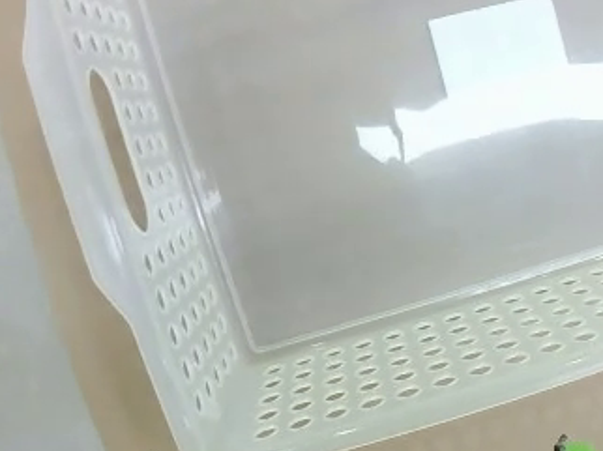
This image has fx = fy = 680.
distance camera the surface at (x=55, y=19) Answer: 18.5 cm.
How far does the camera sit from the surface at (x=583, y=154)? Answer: 25.1 cm.
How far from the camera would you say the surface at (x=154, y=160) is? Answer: 23.4 cm.
